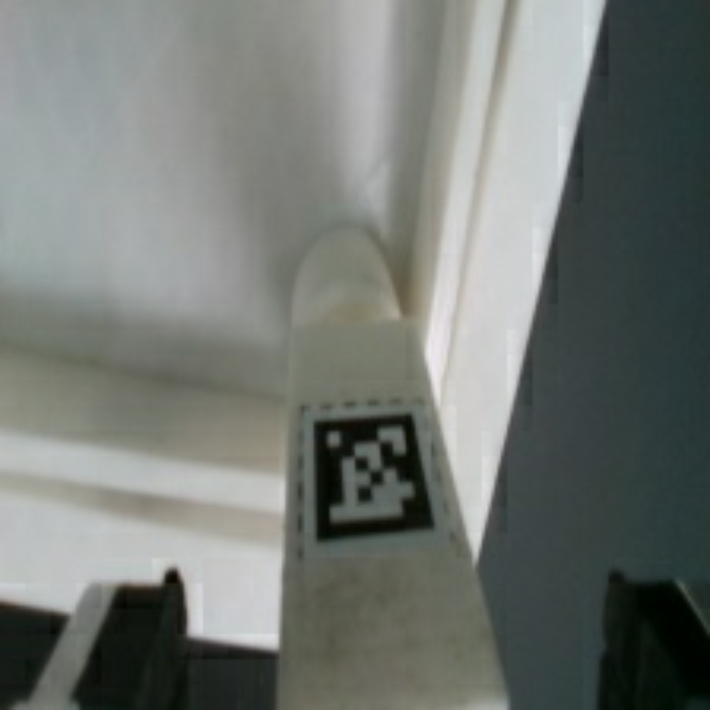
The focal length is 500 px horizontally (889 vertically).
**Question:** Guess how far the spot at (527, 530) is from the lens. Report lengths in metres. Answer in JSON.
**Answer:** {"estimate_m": 0.196}

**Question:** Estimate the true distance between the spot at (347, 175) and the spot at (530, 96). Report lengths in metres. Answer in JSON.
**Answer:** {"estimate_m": 0.054}

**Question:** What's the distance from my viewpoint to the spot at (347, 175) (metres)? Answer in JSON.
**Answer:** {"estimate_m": 0.153}

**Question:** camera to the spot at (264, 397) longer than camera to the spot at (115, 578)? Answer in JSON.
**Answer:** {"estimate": true}

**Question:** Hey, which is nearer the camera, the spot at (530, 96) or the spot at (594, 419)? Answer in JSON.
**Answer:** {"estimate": "spot at (530, 96)"}

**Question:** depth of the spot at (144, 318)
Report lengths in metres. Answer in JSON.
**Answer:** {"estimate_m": 0.155}

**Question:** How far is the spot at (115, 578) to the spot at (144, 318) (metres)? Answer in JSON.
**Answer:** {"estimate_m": 0.044}

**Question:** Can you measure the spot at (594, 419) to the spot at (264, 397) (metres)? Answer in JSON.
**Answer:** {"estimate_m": 0.121}

